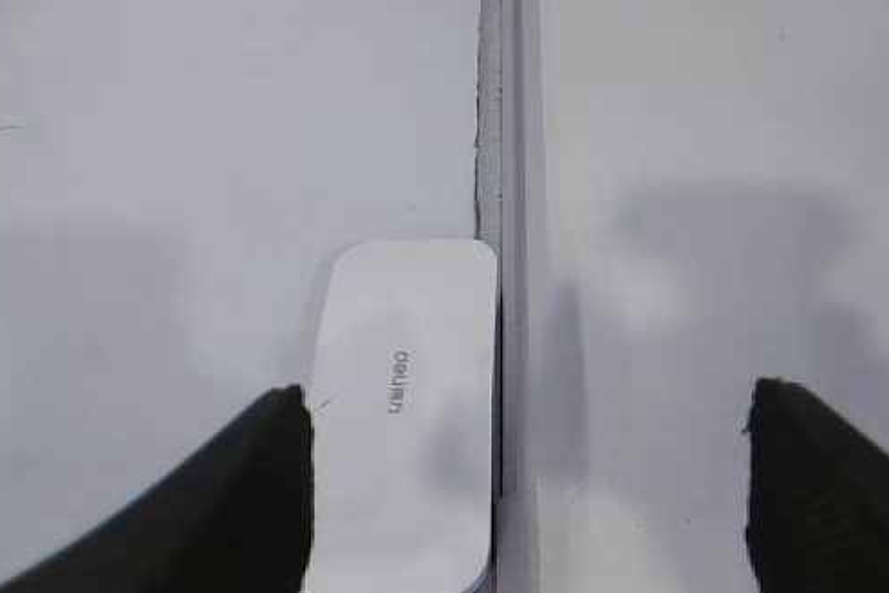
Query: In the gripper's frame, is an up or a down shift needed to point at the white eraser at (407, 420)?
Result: down
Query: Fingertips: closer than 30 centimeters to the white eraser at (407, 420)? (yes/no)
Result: yes
